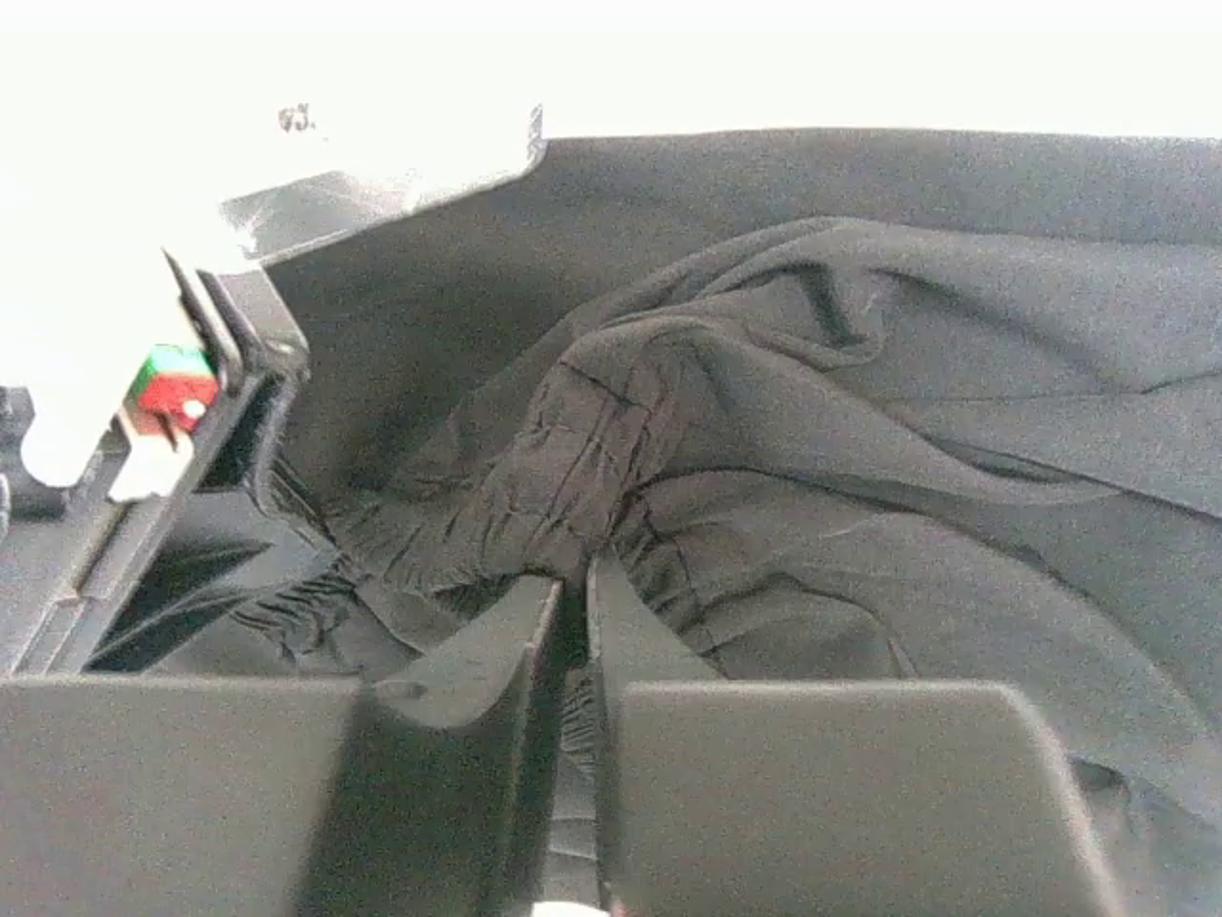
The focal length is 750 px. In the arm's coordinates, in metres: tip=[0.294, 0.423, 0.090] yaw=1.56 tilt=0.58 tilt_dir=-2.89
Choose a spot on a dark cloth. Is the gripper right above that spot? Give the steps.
Dark cloth: pixel (867, 449)
Spot straight below the gripper: (595, 522)
Gap right in the image: about 0.059 m
Gap up in the image: about 0.016 m
Image right, in the arm's axes = (cos(yaw), sin(yaw)) = (cos(1.56), sin(1.56)) = (0.011, 1.000)
Image up, in the arm's axes = (-sin(yaw), cos(yaw)) = (-1.000, 0.011)
Move = gap right * image right + gap up * image up = 0.059 * (0.011, 1.000) + 0.016 * (-1.000, 0.011) = (-0.015, 0.059) m
New position = tip + move = (0.294, 0.423) + (-0.015, 0.059) = (0.279, 0.482) m
Distance to move = sqrt((-0.015)^2 + 0.059^2) = 0.061 m
Lined up (within 0.02 m)? 0.061 >= 0.02, so no
